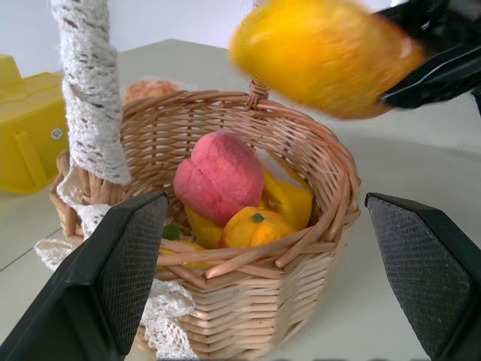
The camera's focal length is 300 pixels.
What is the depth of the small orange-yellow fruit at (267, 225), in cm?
17.5
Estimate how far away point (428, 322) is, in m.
0.070
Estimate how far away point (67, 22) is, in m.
0.077
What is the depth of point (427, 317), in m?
0.070
